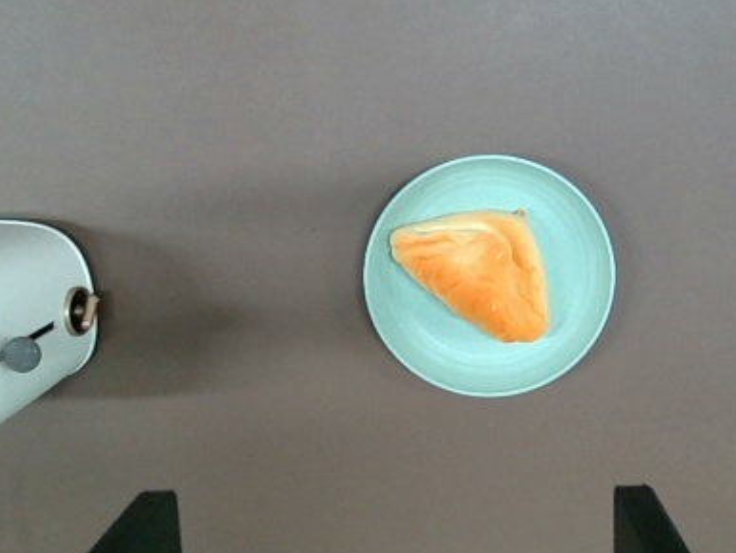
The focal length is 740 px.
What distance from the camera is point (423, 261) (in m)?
0.570

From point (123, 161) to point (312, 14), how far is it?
19.6 centimetres

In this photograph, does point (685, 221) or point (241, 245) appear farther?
point (241, 245)

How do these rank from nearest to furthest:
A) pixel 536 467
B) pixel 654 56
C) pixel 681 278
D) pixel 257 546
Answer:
1. pixel 654 56
2. pixel 681 278
3. pixel 536 467
4. pixel 257 546

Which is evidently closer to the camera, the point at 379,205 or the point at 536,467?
the point at 379,205

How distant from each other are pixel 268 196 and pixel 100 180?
0.456 feet

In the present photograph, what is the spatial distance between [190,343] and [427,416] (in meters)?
0.212

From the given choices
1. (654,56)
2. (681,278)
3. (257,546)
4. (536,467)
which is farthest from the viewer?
(257,546)

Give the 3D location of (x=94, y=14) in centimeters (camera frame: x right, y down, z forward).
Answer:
(-21.3, -20.6, 58.8)

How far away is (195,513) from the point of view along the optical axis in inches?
27.51

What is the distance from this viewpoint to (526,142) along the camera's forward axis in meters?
0.570

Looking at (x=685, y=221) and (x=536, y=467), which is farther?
(x=536, y=467)

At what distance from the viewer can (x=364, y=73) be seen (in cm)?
57.2

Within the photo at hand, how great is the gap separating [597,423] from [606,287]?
0.419 ft

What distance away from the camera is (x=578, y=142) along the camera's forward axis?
565 mm

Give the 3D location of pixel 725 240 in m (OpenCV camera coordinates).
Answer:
(0.290, -0.029, 0.570)

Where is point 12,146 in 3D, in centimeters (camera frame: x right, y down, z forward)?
(-28.8, -10.7, 62.6)

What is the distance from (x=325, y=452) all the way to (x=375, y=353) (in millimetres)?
104

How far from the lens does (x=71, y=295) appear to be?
60.5cm

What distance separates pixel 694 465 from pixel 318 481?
332mm

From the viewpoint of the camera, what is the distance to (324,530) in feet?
2.254

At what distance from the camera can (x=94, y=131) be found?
613 mm

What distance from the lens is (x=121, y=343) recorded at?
661 millimetres
